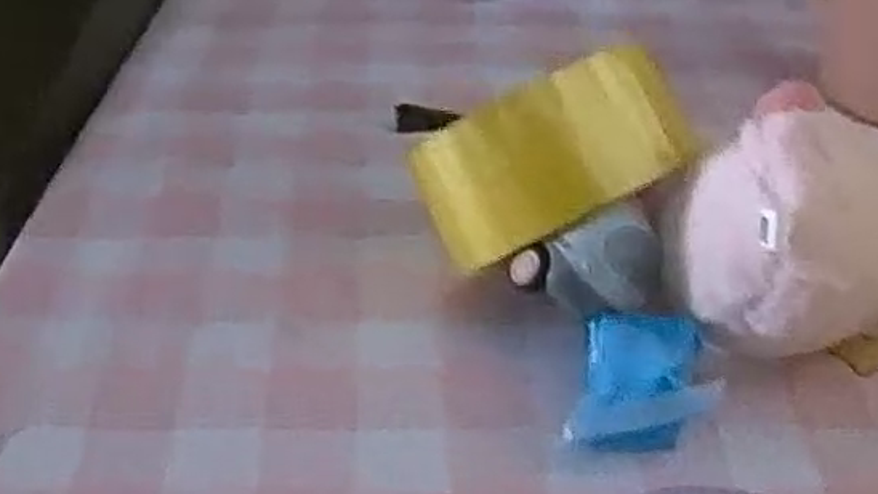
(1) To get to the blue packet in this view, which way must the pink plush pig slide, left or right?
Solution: Left.
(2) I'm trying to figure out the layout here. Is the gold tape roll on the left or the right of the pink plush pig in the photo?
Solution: Left.
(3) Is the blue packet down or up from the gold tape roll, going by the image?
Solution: Down.
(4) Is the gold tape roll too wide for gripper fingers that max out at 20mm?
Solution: Yep.
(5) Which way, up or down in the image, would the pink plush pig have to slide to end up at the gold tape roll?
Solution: Up.
